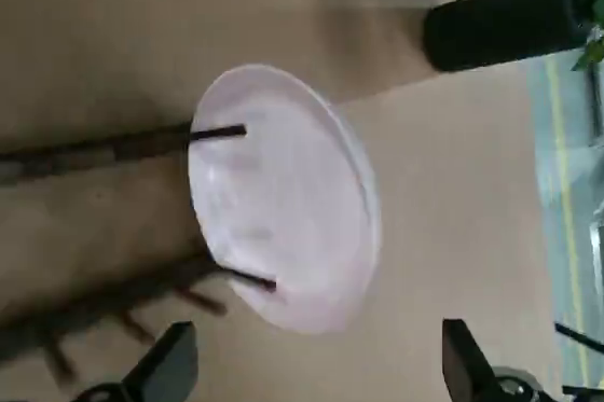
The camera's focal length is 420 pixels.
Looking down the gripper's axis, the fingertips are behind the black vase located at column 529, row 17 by 33.6 centimeters.
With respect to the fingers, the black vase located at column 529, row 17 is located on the right.
